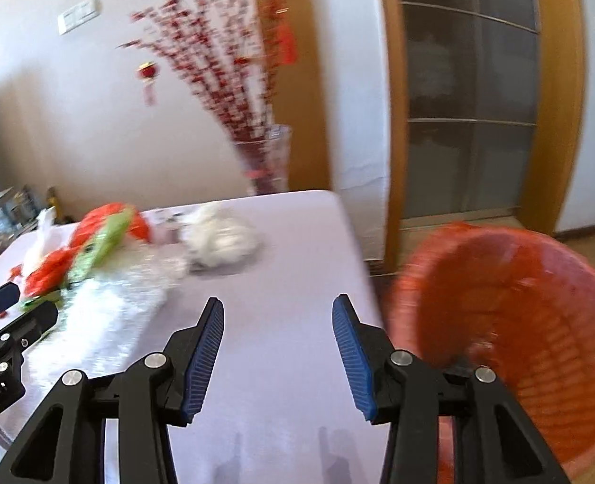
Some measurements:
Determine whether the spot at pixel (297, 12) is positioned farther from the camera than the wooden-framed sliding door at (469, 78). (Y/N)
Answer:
N
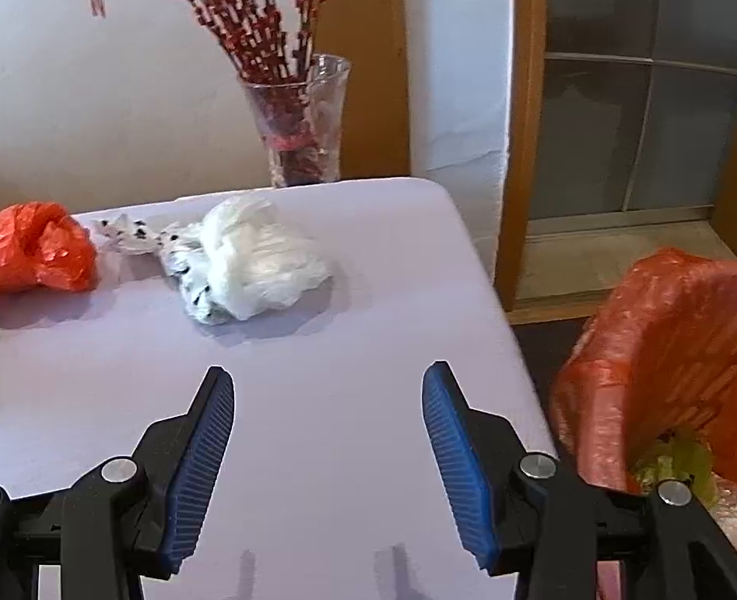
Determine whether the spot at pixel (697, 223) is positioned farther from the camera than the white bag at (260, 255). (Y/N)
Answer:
Y
